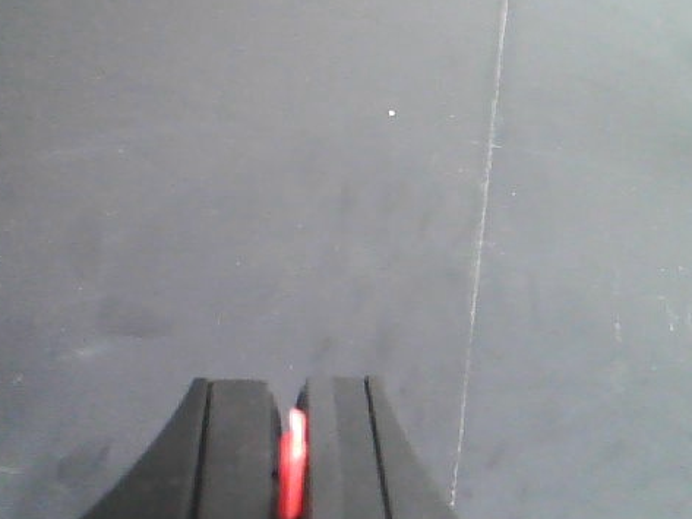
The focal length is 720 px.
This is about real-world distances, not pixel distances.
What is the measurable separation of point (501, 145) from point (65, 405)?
219 millimetres

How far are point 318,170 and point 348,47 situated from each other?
0.070m

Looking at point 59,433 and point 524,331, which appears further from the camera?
point 524,331

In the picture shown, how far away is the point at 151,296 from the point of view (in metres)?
0.229

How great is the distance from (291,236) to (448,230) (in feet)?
0.229

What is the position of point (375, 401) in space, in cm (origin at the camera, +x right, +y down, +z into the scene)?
(0.4, 2.0, 10.5)

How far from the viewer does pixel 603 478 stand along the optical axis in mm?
276

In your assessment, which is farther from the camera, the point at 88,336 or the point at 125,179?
the point at 125,179

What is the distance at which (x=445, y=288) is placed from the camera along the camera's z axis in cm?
28.3

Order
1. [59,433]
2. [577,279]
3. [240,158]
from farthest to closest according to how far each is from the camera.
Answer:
[577,279], [240,158], [59,433]

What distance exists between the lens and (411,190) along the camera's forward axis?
0.297 meters

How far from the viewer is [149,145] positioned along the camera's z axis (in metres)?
0.252

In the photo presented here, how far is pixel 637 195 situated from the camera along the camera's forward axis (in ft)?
1.172

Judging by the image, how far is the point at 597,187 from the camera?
1.140ft

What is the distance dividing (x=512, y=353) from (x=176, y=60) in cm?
17.1

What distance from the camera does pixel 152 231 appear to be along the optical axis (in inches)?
9.39

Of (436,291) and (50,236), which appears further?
(436,291)

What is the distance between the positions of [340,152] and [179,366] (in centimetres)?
11.2

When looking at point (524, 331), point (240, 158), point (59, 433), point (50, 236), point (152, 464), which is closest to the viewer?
point (152, 464)

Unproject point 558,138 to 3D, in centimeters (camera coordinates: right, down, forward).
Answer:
(10.0, -5.8, 35.2)

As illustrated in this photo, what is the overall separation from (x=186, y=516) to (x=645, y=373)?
271mm

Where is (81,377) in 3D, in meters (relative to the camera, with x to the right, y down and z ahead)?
(-0.078, 0.035, 0.209)

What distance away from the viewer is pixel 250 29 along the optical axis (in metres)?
0.297
